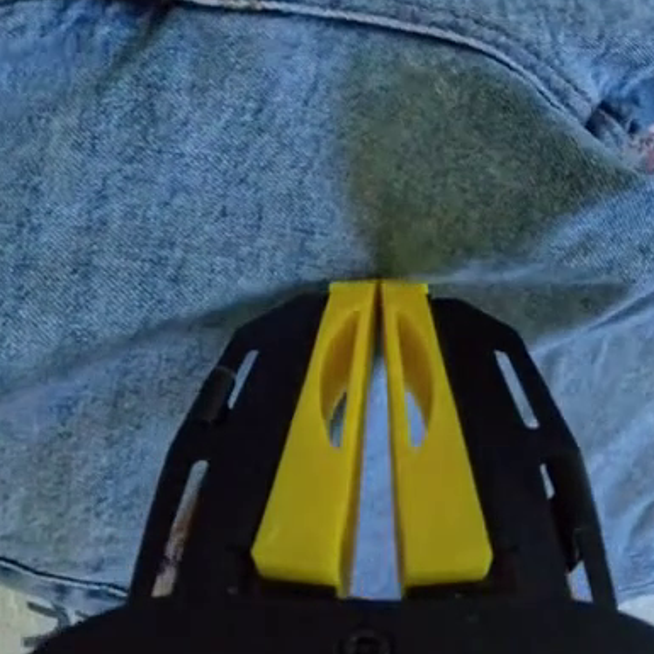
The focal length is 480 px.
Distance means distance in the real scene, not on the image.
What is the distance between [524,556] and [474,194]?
9.0 cm

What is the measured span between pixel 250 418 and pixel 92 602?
146 millimetres

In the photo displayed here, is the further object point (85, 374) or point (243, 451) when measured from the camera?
point (85, 374)

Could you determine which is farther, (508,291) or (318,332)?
(508,291)

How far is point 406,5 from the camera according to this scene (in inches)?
4.35

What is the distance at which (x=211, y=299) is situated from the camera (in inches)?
5.19

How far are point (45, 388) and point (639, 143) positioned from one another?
211mm

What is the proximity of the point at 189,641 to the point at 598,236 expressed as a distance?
0.434 feet

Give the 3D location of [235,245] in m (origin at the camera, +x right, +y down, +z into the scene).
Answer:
(-0.025, -0.022, 0.129)

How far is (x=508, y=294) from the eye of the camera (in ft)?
0.455

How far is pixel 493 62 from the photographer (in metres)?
0.111

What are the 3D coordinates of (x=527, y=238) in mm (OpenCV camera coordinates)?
(54, -23, 120)

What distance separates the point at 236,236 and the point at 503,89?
0.083m

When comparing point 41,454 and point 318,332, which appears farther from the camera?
point 41,454

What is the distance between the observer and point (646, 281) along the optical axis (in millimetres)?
130

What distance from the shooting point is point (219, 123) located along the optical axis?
0.118 m

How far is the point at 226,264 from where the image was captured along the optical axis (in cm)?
13.0

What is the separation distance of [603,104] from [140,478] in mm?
193

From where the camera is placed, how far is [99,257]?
12.5 cm

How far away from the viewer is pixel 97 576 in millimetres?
159

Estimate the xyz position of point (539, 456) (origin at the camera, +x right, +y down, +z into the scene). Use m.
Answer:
(0.036, 0.023, 0.075)
